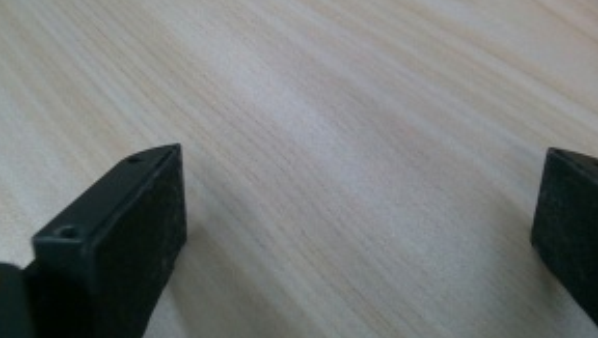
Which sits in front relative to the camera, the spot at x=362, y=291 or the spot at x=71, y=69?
Looks like the spot at x=362, y=291.
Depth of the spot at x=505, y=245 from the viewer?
That's 10.1 cm.
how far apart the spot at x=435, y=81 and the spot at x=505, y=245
Roughly 4.7 cm in a straight line.
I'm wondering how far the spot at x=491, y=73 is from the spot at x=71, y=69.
I get 11.7 cm.
